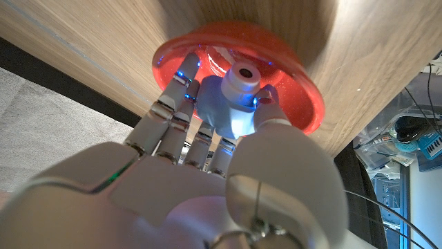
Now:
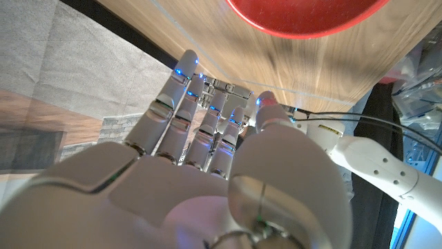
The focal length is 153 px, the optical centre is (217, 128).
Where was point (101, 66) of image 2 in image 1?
[62, 138]
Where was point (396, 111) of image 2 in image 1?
[361, 162]
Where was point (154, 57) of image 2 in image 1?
[127, 125]
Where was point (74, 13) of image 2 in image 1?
[43, 90]
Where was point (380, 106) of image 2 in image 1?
[347, 158]
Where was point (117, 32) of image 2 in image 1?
[89, 104]
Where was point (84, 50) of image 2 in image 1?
[45, 124]
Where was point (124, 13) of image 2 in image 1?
[99, 89]
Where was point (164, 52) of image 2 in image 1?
[138, 119]
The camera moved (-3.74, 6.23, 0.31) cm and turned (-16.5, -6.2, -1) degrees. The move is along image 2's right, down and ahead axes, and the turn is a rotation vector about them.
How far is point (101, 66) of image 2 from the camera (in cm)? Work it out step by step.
Match in image 1: (62, 138)
Lens distortion: small, but non-square pixels can throw off triangulation
Depth by eye ≈ 47.8 cm
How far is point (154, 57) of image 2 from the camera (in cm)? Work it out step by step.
Match in image 1: (127, 125)
Lens distortion: small, but non-square pixels can throw off triangulation
Depth by eye ≈ 60.8 cm
